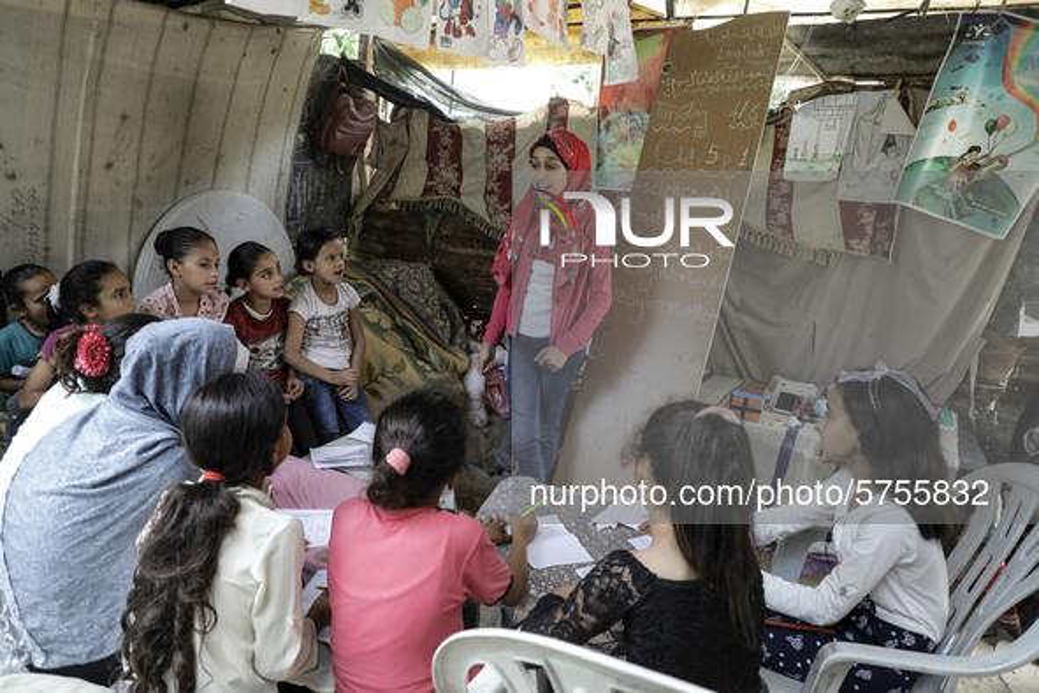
Query: In this image, is the handbag at x=345, y=120 over 5 m away from the camera?
Options: No | Yes
Result: No
Query: Depth-wise, the seated child at x=327, y=336 or the spot at pixel x=828, y=433: which comes first?
Options: the seated child at x=327, y=336 | the spot at pixel x=828, y=433
Result: the spot at pixel x=828, y=433
Query: How far is the spot at pixel x=760, y=306 from where the picture was taken?
Options: 1.7 m | 1.0 m
Result: 1.7 m
Query: depth of the spot at pixel x=971, y=342
Options: 2.5 m | 5.9 m | 1.6 m | 3.8 m
Result: 1.6 m
Query: How far is the spot at pixel x=1008, y=340 from where the picture was taken?
Options: 1.6 m | 0.5 m | 0.9 m | 2.9 m
Result: 1.6 m
